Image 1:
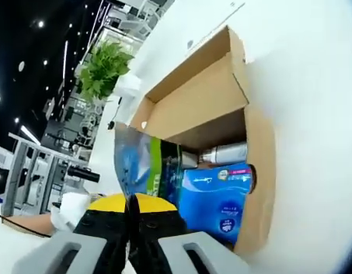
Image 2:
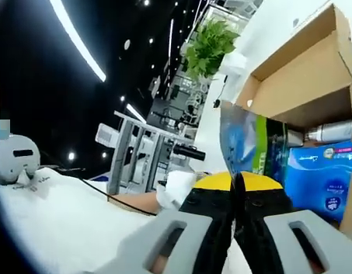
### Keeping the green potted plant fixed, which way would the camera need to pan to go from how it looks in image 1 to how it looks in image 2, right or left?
left

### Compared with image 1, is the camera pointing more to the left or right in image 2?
left

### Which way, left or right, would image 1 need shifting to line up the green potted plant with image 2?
right

